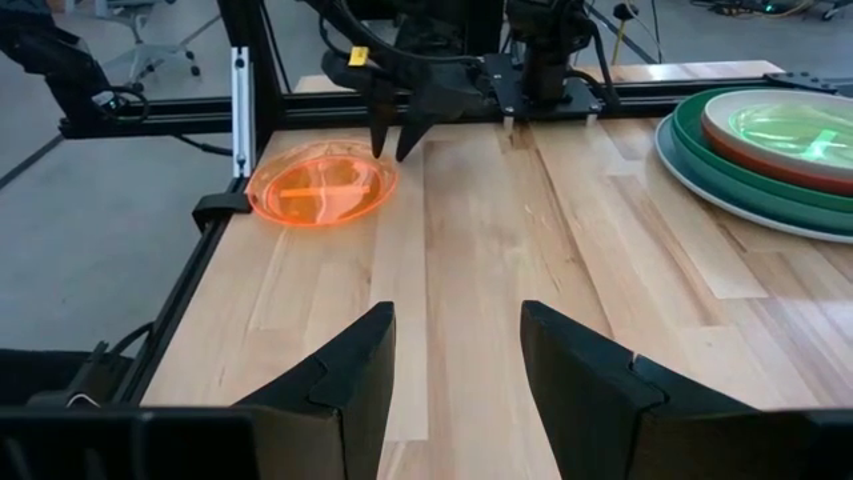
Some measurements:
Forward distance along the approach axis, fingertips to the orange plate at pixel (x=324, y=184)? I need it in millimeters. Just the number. 361
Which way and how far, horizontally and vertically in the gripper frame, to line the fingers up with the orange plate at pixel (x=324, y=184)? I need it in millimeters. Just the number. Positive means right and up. [-118, -49]
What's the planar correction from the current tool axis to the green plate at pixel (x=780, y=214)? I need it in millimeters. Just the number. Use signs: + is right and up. [299, -51]
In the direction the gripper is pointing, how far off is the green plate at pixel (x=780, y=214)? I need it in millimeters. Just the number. 263
